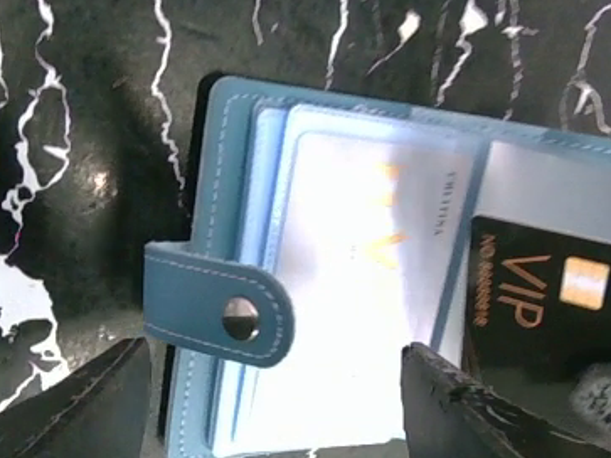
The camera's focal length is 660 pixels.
If you cut the photo in half but wanted to keep the black VIP card at x=596, y=303, which half would you keep, left or right?
=> right
To slide the black VIP card at x=596, y=303 toward the centre of the photo, which side of it should you push on, right or left?
=> right
